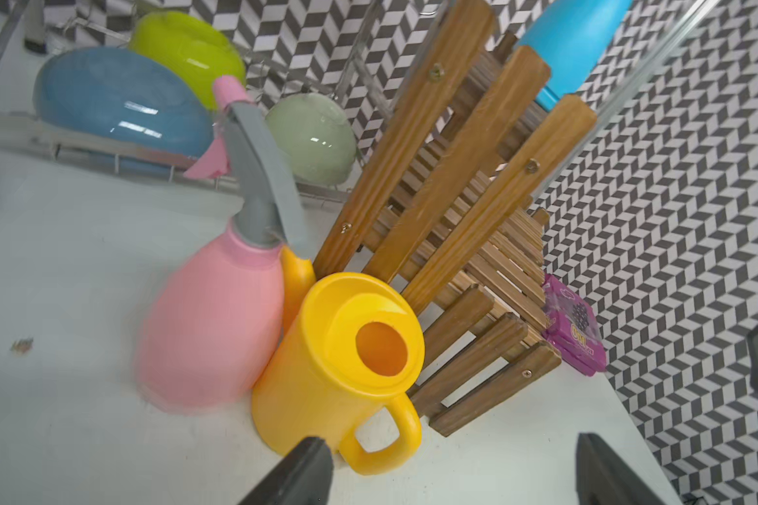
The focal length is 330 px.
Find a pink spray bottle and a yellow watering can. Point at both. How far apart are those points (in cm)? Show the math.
Pink spray bottle: pixel (211, 329), depth ≈ 20.0 cm
Yellow watering can: pixel (344, 366), depth ≈ 20.4 cm
Difference in the image plane ≈ 8.4 cm
Depth difference = 20.4 - 20.0 = 0.4 cm
Total distance = sqrt(difference in the image plane^2 + depth difference^2) = sqrt(8.4^2 + 0.4^2) = 8.4 cm
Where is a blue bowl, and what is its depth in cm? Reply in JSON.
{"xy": [104, 91], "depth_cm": 25.6}
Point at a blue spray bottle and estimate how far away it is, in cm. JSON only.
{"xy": [585, 32], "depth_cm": 32.4}
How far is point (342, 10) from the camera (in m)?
0.477
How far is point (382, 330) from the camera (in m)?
0.245
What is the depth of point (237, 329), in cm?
20.6
